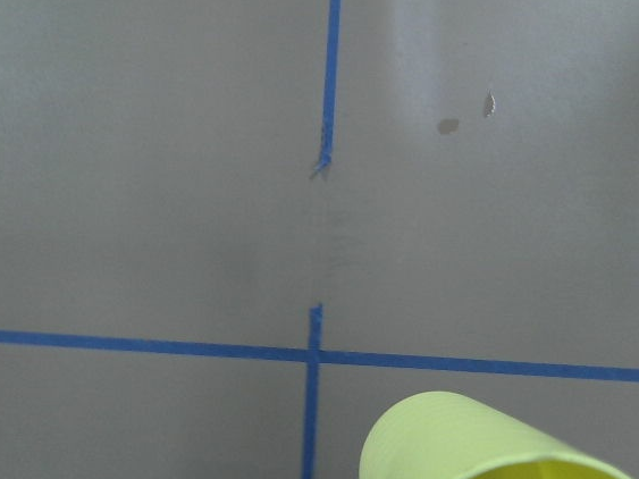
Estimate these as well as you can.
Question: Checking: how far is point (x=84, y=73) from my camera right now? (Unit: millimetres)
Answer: ~480 mm

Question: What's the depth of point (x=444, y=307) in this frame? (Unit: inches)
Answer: ~16.5 in

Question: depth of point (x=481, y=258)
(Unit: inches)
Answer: ~16.8 in

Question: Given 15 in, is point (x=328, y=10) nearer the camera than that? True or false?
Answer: false

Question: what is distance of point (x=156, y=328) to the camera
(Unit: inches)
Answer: ~16.5 in

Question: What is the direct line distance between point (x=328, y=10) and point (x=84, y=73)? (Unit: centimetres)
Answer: ~22.7 cm

